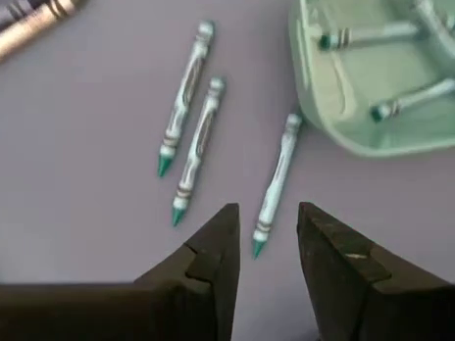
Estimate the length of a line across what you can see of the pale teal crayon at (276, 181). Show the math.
Actual span: about 9.4 cm
Opposite edges: (254, 258), (297, 112)
Span in pixels = sqrt((297 - 254)^2 + (258 - 112)^2) = 152 px
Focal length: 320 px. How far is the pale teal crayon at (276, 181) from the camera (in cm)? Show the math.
Distance from the camera = focal length * actual span / span in pixels = 320 * 9.4 / 152 = 19.8 cm
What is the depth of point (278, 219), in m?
0.199
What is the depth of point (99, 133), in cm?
18.4
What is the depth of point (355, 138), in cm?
18.4
